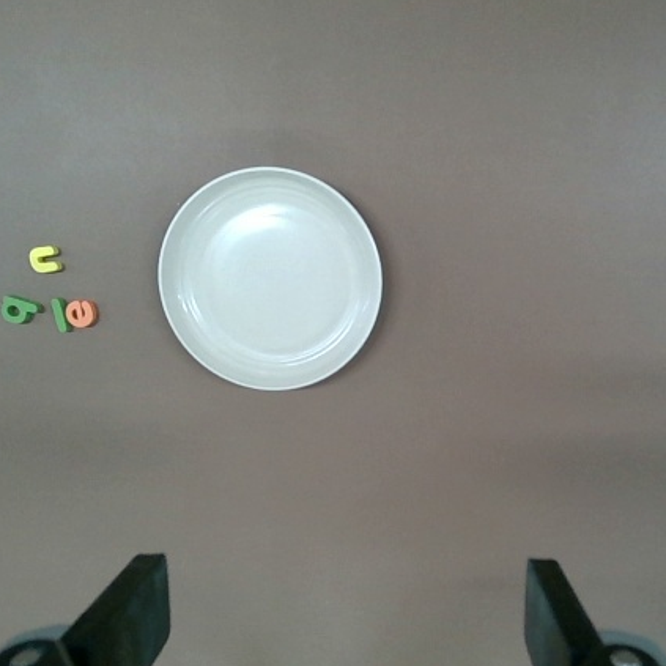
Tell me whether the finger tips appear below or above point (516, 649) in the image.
Above

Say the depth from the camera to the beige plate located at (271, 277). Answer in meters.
Around 0.561 metres

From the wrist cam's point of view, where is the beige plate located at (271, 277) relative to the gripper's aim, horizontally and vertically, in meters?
Left: 0.097 metres; up: 0.080 metres

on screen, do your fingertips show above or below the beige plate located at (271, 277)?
Below

